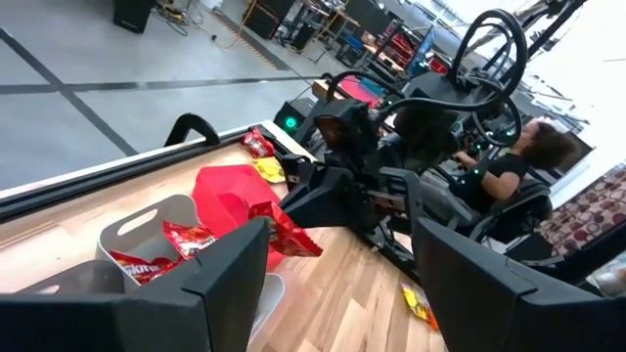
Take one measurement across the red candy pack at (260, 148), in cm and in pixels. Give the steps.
True size ≈ 7.5 cm
Endpoints: (248, 134), (268, 157)
Size in pixels = √((268 - 248)² + (157 - 134)²) = 30 px
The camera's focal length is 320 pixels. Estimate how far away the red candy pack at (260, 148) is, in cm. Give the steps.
Distance from the camera = focal length × true size / size in pixels = 320 × 7.5 / 30 = 80.0 cm
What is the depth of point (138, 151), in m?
1.799
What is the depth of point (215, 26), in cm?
439.2
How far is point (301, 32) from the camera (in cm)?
528.8
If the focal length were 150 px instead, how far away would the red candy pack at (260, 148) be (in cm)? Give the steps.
Distance from the camera = focal length × true size / size in pixels = 150 × 7.5 / 30 = 37.5 cm
